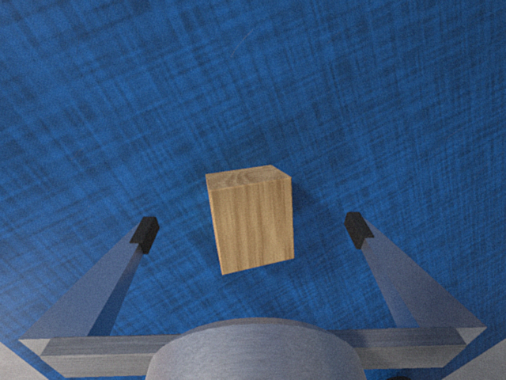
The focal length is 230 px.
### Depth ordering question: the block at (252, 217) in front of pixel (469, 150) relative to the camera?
Yes.

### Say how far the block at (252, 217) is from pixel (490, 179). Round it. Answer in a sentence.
In the real scene, the block at (252, 217) and pixel (490, 179) are separated by 23 cm, point to point.

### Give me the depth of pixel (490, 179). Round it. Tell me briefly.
The depth of pixel (490, 179) is 21 cm.

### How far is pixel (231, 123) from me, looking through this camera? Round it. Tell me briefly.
The distance between the lens and pixel (231, 123) is 14 cm.

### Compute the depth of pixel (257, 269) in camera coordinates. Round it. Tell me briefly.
Pixel (257, 269) appears at a camera distance of 18 cm.

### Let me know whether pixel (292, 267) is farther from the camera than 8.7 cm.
Yes.

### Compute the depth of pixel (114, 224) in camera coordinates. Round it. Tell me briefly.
The range from the camera to pixel (114, 224) is 14 cm.

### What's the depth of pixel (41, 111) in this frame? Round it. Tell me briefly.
Pixel (41, 111) lies at roughly 12 cm from the camera.

